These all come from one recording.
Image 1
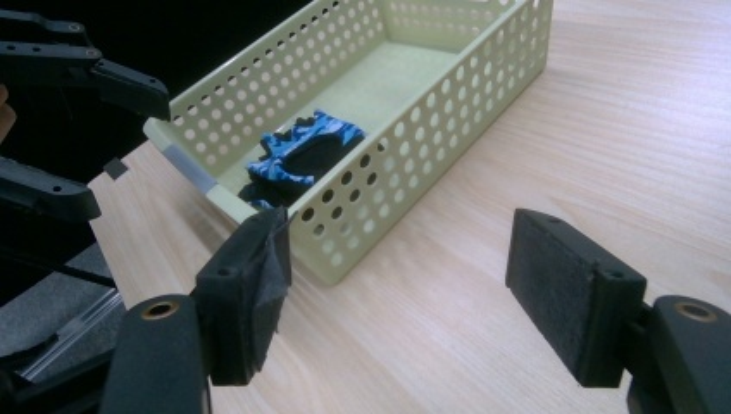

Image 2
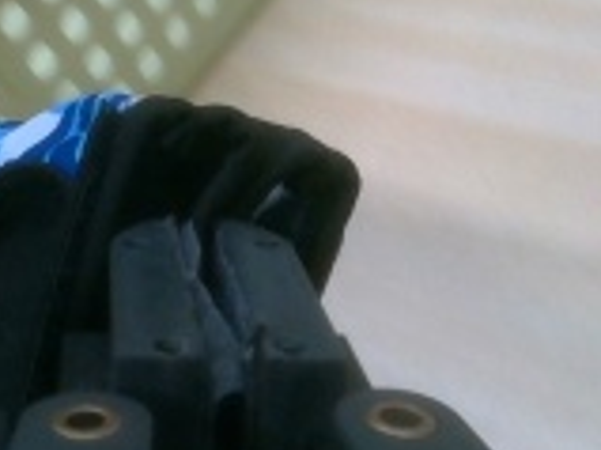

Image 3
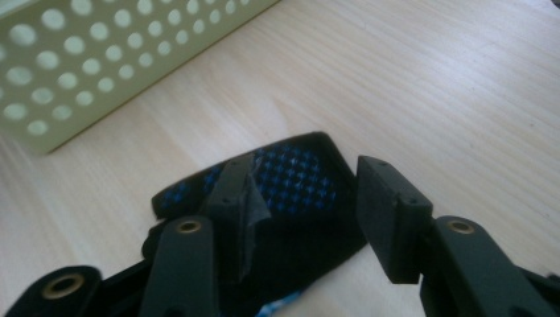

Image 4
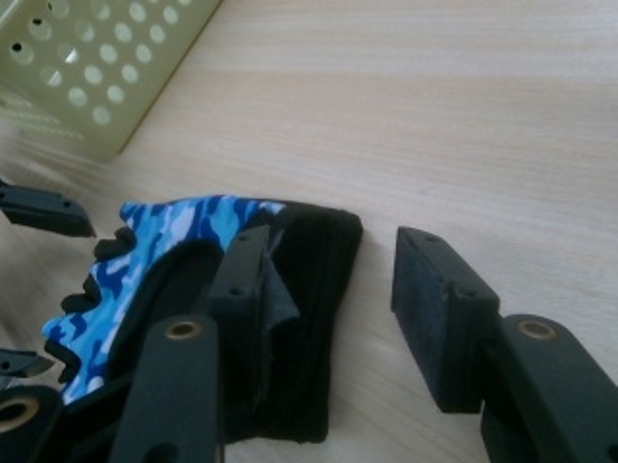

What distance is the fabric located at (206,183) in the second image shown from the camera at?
It's about 10.9 centimetres away.

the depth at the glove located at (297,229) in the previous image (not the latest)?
The camera is 14.6 centimetres from the glove located at (297,229) in the previous image (not the latest).

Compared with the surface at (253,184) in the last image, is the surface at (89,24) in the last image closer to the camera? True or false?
False.

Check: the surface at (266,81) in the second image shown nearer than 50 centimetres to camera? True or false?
True.

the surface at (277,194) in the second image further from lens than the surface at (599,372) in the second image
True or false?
False.

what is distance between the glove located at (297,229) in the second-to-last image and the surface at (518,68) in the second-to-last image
Roughly 21.0 centimetres in a straight line.

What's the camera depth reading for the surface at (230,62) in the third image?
22.1 centimetres or so.

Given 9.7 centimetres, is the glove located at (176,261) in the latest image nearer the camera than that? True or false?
False.

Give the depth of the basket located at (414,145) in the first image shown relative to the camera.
24.0 centimetres, roughly.

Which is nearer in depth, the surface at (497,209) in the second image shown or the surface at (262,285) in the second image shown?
It looks like the surface at (262,285) in the second image shown is nearer.

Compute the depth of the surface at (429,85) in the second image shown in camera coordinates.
That's 25.0 centimetres.

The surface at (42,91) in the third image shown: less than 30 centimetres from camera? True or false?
True.

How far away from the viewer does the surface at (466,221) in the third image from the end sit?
Estimated at 21.9 centimetres.

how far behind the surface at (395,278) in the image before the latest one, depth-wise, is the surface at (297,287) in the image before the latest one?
Around 6.0 centimetres deeper.

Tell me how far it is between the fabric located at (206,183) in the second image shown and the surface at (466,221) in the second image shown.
They're about 12.1 centimetres apart.

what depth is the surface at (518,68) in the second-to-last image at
Around 21.3 centimetres.

